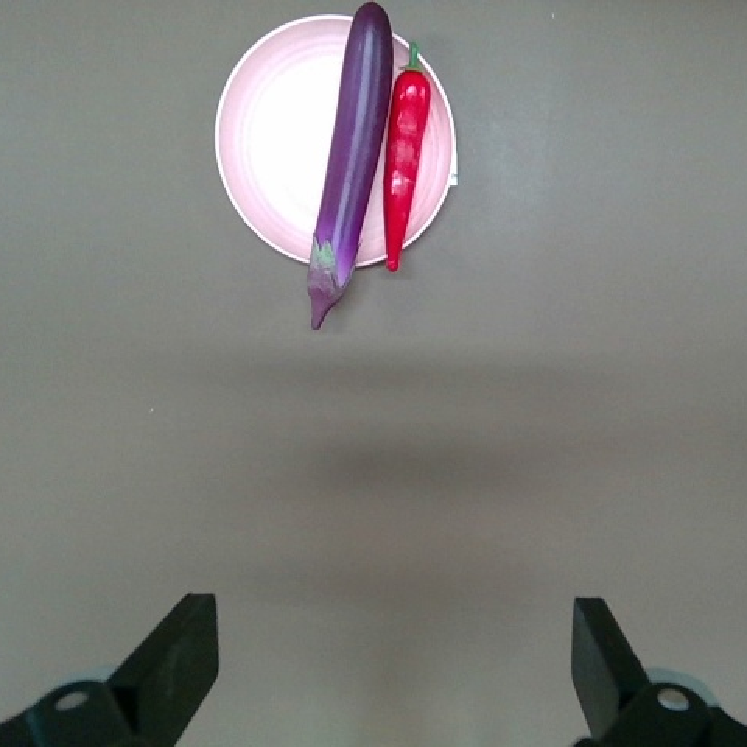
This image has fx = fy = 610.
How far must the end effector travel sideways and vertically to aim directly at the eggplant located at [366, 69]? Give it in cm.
4.1 cm left, then 26.6 cm up
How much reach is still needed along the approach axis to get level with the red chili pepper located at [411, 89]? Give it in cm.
33.6 cm
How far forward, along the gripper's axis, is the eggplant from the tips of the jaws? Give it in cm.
30.2 cm
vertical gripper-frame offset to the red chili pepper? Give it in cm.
26.4 cm up
